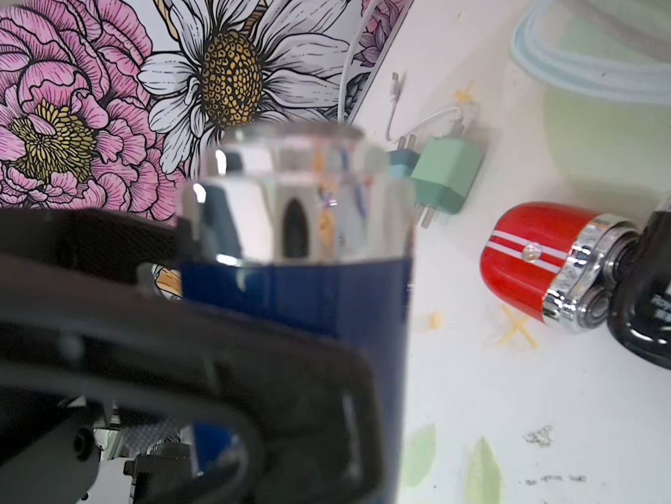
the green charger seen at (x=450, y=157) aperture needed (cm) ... 4.4
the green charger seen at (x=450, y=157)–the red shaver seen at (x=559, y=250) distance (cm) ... 11.7
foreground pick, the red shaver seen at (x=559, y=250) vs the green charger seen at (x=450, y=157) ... red shaver
